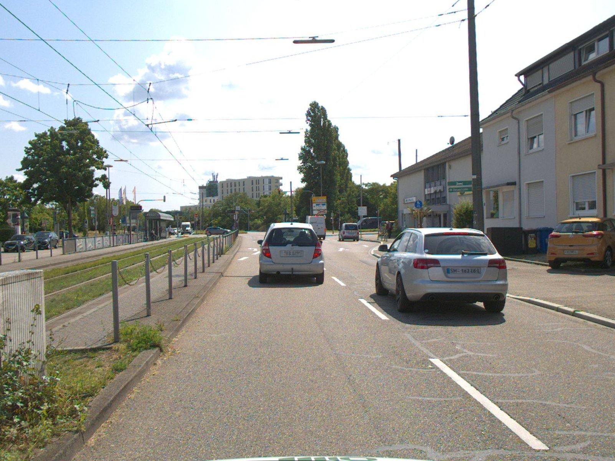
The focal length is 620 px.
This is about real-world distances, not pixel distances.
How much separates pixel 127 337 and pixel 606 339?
6.35 m

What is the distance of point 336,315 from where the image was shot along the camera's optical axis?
413 inches

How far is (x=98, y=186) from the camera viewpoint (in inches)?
2848

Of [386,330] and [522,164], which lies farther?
[522,164]

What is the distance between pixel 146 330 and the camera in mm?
7304

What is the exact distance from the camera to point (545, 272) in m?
18.8

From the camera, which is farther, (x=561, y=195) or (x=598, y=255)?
(x=561, y=195)

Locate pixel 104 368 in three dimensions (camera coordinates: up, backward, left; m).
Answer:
(-1.23, -5.76, 1.89)

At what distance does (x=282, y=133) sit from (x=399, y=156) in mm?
31194

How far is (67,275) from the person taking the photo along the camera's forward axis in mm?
20354

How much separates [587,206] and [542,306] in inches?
566

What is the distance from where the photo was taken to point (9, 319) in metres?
4.30

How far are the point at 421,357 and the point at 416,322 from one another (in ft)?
9.15

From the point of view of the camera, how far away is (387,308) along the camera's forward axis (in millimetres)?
11643

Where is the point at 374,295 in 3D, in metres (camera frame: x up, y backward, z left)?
(-1.38, -13.90, -1.51)

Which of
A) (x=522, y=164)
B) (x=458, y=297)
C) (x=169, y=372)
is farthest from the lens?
(x=522, y=164)

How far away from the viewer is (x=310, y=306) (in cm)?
1169

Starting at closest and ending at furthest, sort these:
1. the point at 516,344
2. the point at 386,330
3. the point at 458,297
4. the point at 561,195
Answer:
the point at 516,344 → the point at 386,330 → the point at 458,297 → the point at 561,195

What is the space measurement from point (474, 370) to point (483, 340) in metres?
2.43

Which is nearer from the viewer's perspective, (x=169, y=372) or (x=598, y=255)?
(x=169, y=372)

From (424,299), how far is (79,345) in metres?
5.42

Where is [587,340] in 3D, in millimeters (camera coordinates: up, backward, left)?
(-1416, -8462, -3774)

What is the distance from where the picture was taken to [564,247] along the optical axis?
1888 cm
